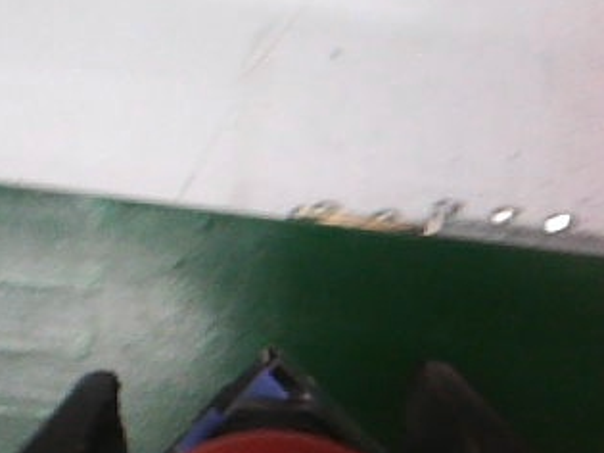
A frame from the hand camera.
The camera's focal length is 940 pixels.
Am I right that point column 491, row 167 is closer to the camera than point column 225, row 221, or not? Yes or no?
Answer: No
What is the distance between the camera and point column 507, row 175?
Answer: 30 centimetres
does point column 597, row 179 exceed 20 centimetres in distance from the camera
Yes or no?
Answer: Yes
How far from the camera would you say point column 451, row 154 is?
Answer: 30 centimetres
In this photo, does point column 564, row 77 lie less than 49 centimetres from the point the shot was taken from? Yes or no?
Answer: Yes
